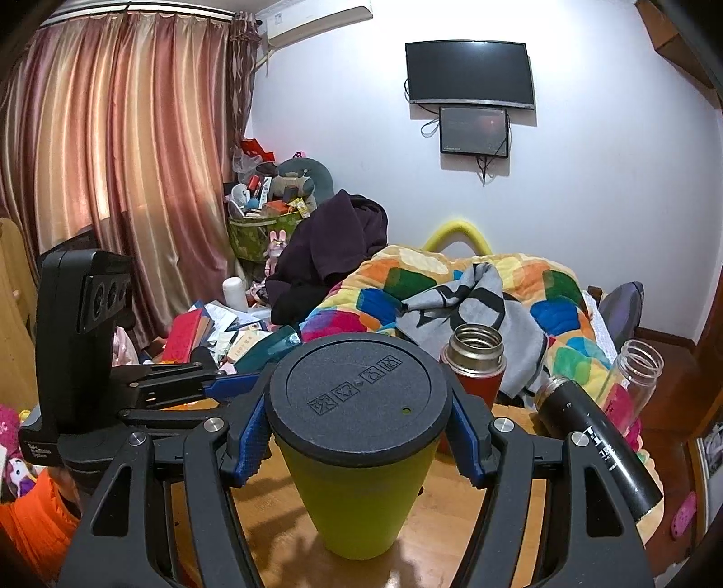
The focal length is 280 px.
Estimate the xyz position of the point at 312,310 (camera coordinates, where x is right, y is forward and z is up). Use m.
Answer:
(-0.122, 0.797, -0.028)

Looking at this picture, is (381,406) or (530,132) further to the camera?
(530,132)

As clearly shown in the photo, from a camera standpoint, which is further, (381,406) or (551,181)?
(551,181)

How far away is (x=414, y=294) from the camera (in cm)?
80.9

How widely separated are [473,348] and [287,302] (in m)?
0.719

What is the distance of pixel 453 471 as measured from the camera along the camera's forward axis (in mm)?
223

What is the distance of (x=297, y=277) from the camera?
1.048 metres

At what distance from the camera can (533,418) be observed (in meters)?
0.268

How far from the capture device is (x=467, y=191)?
1493 millimetres

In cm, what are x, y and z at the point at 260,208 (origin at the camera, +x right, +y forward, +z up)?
(-63.0, 174.0, 62.0)

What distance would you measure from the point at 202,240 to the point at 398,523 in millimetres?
1917

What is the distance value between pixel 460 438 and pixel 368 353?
4.6 centimetres

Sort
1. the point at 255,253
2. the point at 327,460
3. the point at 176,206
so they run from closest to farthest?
the point at 327,460
the point at 176,206
the point at 255,253

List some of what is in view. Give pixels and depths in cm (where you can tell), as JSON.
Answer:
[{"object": "green cup", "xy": [361, 488], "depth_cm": 7.5}, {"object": "clear jar", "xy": [637, 375]}, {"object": "black lid", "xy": [357, 402], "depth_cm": 8.3}, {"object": "black bottle", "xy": [596, 448]}, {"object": "wooden table", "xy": [443, 538]}]

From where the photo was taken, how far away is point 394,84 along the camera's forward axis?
135.9 centimetres

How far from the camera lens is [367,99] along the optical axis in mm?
1480

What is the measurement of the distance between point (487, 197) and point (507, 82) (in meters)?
0.735

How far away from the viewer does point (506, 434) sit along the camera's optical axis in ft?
0.218
